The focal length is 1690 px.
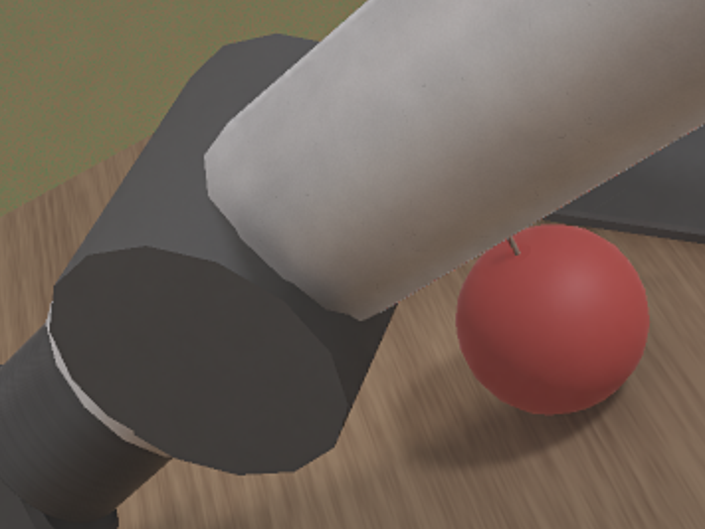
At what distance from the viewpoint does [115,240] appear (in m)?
0.534

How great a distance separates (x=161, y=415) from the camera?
1.903ft

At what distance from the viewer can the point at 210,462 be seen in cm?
58.9

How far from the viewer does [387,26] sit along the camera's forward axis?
1.493 feet

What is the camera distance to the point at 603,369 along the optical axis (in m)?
0.695

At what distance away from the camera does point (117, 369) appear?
0.571m

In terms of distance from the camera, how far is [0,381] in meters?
0.628

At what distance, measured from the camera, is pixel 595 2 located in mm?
388

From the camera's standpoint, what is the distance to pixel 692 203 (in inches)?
31.22

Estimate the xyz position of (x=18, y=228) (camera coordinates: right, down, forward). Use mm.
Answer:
(-222, -24, 1120)

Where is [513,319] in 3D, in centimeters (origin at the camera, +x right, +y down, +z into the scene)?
(6.6, 2.3, 69.2)
